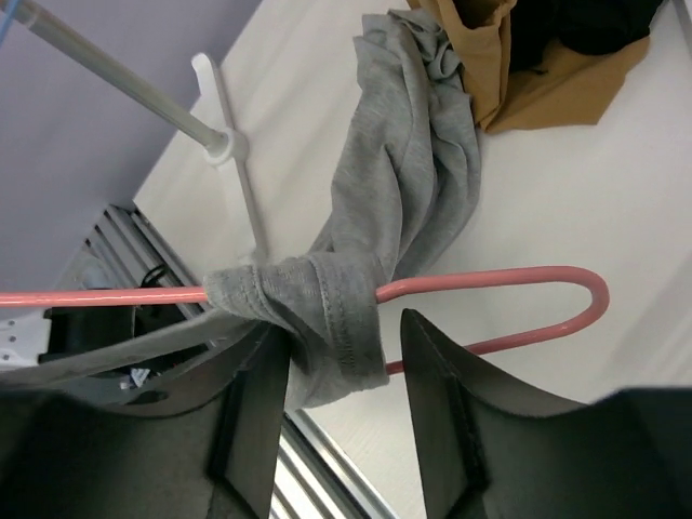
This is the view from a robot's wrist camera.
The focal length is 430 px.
Compute the depth difference, the point at x=68, y=177 minus the point at x=612, y=347. [centimetres] Roughly is fine. Digits only.
Answer: 33
What depth does the camera see the point at x=45, y=90 at? [centimetres] Roughly is fine. Digits only.
Answer: 57
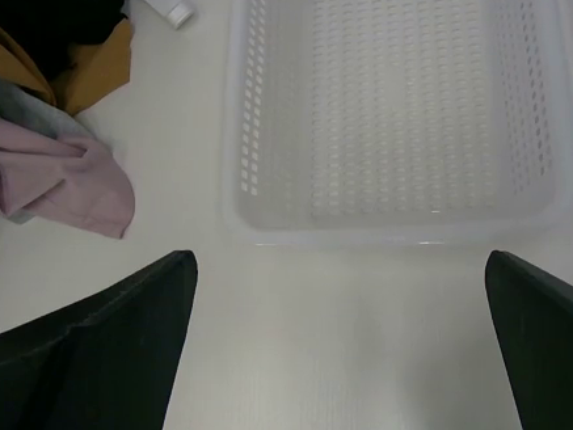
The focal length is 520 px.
Compute the depth difference, the point at x=449, y=144 minus the point at x=565, y=375. [centimetres] Roughly is fine. Digits only.
Answer: 37
What depth does the camera see the point at x=543, y=285 at? [centimetres] Roughly is fine. Digits only.
Answer: 11
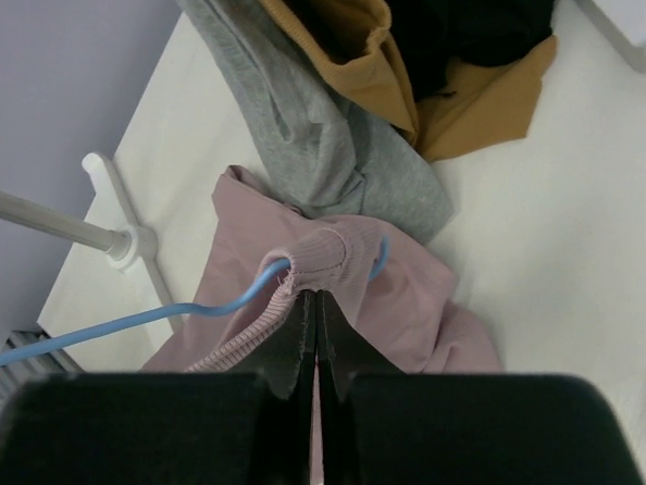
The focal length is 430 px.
Compute the depth difference, the point at x=75, y=185 minus the point at x=372, y=200. [centimetres] Roughly is fine. Digits only.
Answer: 28
What depth does the camera see the point at x=534, y=222 at? [centimetres] Roughly is fine. Digits only.
Answer: 30
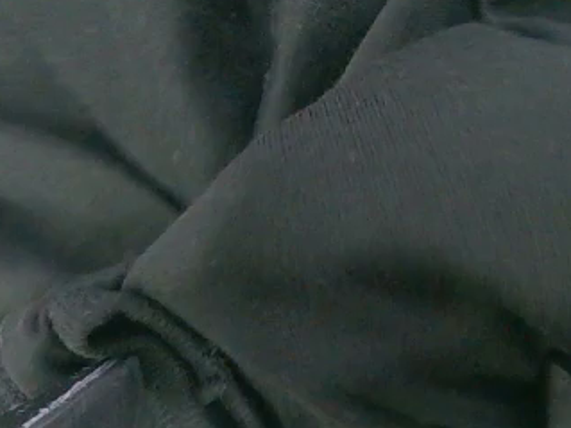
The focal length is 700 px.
What depth does the camera see the point at x=528, y=70 at? [centimetres] Roughly is fine. Digits only.
Answer: 12
